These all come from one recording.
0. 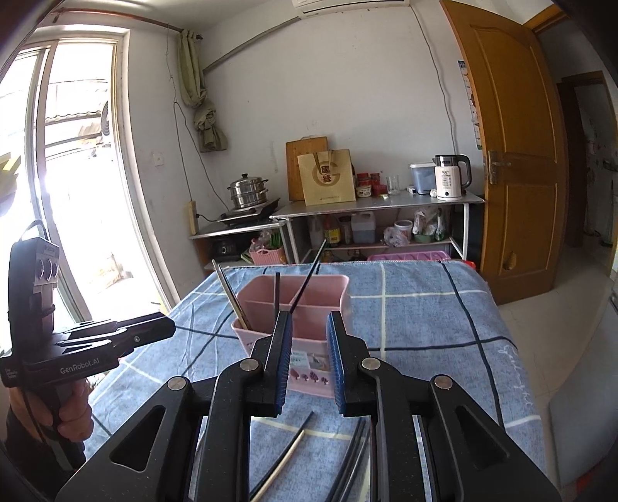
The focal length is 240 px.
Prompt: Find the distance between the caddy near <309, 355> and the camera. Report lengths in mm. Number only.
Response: 263

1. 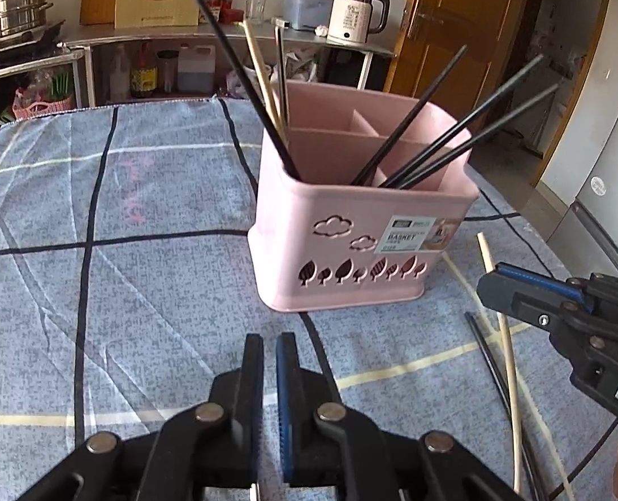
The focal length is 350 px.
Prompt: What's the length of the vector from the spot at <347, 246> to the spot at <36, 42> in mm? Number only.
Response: 1171

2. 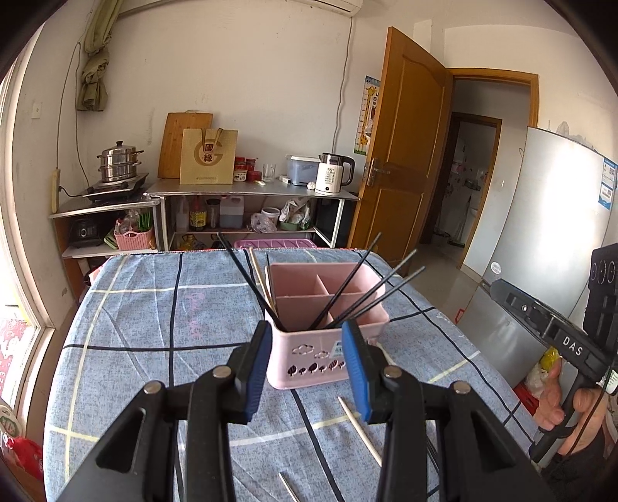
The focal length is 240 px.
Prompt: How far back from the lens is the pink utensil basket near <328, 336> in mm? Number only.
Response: 259

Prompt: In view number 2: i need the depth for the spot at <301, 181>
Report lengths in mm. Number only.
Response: 1458

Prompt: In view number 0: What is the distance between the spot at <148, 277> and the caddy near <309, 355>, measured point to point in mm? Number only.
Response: 1596

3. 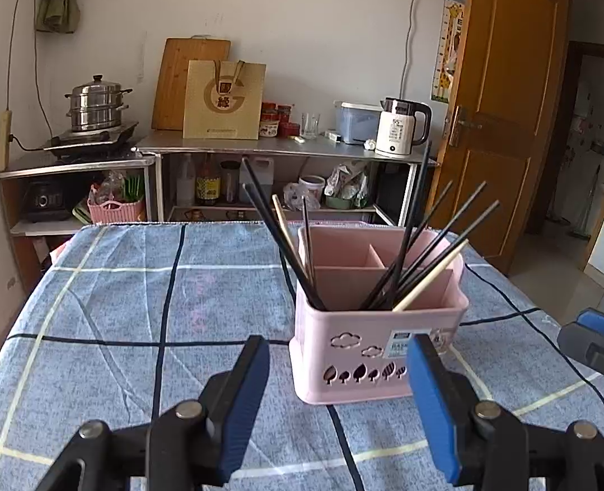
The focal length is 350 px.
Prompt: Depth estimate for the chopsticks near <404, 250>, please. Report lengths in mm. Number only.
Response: 298

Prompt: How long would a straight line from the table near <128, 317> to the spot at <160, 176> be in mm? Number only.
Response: 922

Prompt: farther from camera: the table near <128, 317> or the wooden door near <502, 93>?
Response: wooden door

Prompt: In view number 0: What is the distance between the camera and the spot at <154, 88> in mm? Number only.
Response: 1047

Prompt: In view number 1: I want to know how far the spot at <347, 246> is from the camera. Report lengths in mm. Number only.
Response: 230

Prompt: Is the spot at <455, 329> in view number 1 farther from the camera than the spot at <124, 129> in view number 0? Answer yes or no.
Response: No.

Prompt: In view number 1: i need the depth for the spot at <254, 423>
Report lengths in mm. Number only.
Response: 77

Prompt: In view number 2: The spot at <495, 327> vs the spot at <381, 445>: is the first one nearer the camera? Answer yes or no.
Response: No.

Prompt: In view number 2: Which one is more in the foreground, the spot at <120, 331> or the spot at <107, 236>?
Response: spot at <120, 331>

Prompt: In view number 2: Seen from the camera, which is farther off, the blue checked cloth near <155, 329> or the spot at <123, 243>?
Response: spot at <123, 243>

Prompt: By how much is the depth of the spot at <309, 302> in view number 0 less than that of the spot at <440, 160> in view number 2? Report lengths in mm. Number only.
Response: 1250

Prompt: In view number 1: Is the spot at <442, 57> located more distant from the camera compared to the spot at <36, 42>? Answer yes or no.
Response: Yes.

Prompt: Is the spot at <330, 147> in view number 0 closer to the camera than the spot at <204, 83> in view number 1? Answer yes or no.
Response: No.

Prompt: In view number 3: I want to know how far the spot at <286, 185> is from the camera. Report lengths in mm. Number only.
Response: 1633

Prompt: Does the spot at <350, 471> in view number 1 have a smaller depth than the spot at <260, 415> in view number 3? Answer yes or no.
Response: Yes.

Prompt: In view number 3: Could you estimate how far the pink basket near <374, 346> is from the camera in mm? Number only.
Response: 281

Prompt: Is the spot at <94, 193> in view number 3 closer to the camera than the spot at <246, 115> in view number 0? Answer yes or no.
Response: Yes.

